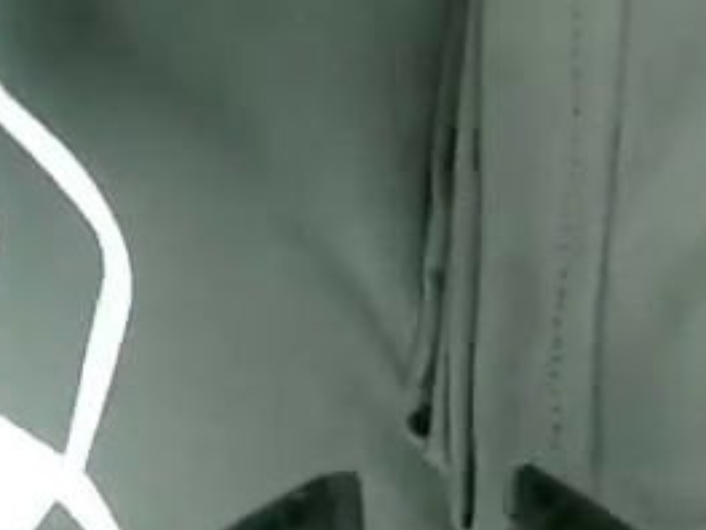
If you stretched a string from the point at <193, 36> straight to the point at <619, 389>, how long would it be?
2.5 in.
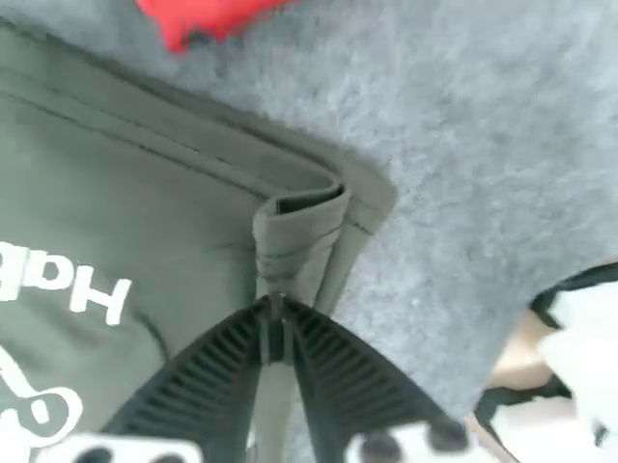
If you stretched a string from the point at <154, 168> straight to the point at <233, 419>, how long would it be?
3.3 in.
